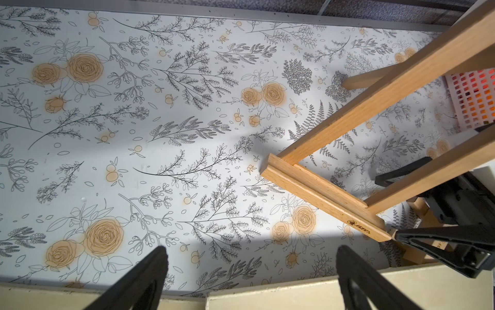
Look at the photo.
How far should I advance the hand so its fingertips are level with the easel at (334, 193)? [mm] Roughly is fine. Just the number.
118

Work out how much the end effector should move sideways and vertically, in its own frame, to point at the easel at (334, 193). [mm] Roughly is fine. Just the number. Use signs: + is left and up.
-110, -57

